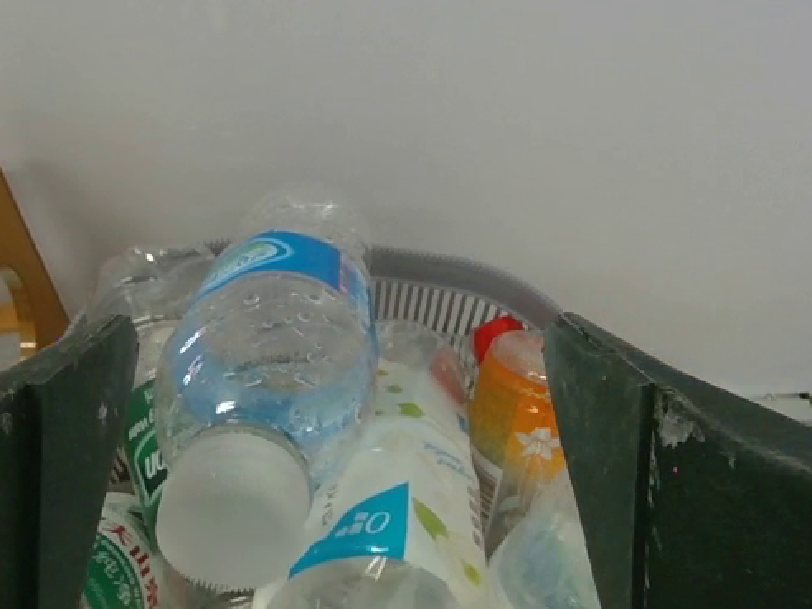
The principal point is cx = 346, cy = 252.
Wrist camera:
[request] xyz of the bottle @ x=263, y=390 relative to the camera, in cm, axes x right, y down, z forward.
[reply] (-2.1, 3.5, 18.0)
